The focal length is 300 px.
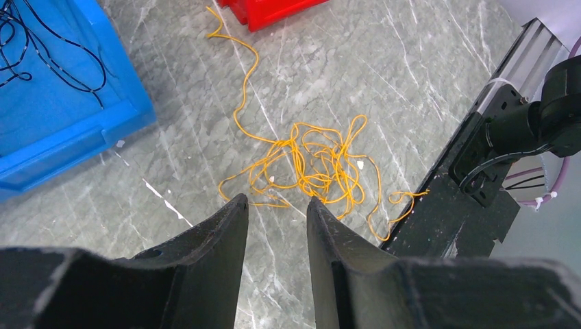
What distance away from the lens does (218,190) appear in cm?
28.1

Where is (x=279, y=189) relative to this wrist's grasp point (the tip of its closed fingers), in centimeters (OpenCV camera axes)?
(-0.4, 0.6, 15.1)

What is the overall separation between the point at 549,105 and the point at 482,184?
11.4cm

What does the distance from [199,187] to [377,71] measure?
26.3 cm

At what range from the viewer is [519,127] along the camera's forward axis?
0.350 metres

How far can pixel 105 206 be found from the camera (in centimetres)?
24.9

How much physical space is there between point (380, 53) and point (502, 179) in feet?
0.762

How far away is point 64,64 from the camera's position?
262 mm

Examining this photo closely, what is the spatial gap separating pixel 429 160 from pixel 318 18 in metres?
0.226

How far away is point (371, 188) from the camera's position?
0.334 m

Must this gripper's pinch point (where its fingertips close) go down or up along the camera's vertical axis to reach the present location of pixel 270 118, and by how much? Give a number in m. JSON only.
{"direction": "up", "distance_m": 0.068}

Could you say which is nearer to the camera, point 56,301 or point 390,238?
point 56,301

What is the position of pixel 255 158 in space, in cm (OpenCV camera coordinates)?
(-3.4, -0.8, 30.0)

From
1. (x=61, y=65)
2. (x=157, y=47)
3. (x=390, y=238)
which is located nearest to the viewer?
(x=61, y=65)

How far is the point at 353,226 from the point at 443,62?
0.930 feet

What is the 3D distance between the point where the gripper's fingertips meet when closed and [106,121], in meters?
0.151

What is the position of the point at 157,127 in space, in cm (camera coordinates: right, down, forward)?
(-12.5, -3.6, 27.8)

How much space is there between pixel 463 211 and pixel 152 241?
35.0 centimetres

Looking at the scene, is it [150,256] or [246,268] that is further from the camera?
[246,268]

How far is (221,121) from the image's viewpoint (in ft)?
0.979

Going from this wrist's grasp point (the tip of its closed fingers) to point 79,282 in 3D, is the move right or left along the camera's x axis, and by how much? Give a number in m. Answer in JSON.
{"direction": "left", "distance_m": 0.019}

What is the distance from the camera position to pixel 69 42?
26.7 centimetres

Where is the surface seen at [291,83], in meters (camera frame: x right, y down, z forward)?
(0.002, -0.093, 0.334)

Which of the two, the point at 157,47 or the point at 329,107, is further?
the point at 329,107

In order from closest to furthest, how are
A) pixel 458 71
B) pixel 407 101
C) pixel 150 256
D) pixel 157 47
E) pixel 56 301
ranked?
pixel 56 301
pixel 150 256
pixel 157 47
pixel 407 101
pixel 458 71

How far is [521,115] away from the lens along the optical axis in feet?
1.151

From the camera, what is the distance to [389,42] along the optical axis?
397 mm
